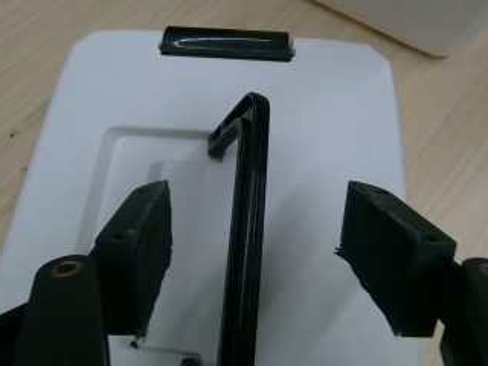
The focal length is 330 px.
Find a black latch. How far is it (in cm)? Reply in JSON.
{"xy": [226, 41], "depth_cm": 17.3}
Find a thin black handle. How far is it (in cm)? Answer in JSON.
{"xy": [247, 189], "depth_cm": 10.2}
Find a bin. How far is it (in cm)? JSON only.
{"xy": [423, 19], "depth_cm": 17.9}
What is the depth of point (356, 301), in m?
0.134
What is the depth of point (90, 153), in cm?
15.8
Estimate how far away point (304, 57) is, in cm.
17.2
